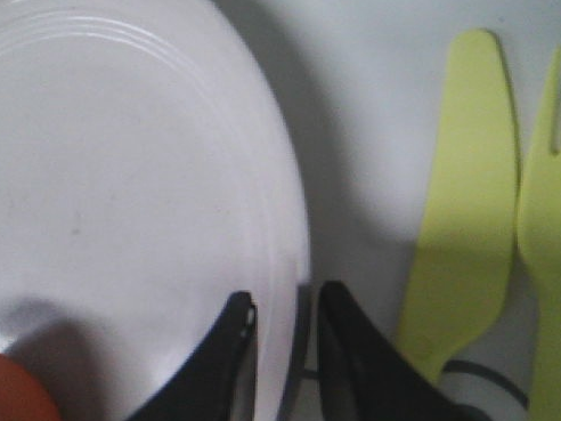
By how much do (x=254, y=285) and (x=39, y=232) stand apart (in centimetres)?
7.6

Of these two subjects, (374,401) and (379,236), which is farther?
(379,236)

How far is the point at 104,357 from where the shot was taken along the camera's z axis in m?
0.167

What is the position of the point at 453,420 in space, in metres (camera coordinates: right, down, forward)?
(0.021, 0.025, 0.070)

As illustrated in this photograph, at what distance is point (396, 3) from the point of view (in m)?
0.148

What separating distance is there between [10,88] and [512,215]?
16.1cm

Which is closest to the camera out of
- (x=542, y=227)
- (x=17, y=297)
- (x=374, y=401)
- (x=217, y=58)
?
(x=374, y=401)

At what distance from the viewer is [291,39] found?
0.158m

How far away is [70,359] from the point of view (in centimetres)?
17.1

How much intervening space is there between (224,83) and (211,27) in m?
0.016

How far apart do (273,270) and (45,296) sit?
0.256ft

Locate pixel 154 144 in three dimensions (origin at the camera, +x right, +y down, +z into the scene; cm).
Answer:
(-3.8, -2.0, 16.7)

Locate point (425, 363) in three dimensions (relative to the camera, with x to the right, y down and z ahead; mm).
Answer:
(34, 36, 135)

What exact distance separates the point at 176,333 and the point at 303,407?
0.133ft

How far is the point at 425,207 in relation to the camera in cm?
13.8

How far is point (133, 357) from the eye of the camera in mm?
164

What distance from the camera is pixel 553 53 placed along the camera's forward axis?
12.9 centimetres

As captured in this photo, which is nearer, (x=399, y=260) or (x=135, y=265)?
(x=399, y=260)

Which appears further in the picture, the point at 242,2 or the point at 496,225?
the point at 242,2

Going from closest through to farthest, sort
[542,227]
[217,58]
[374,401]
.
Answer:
[374,401], [542,227], [217,58]

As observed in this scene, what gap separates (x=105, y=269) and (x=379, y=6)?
10.9cm

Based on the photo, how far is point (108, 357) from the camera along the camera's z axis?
16.7cm

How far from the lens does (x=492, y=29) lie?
0.137 metres
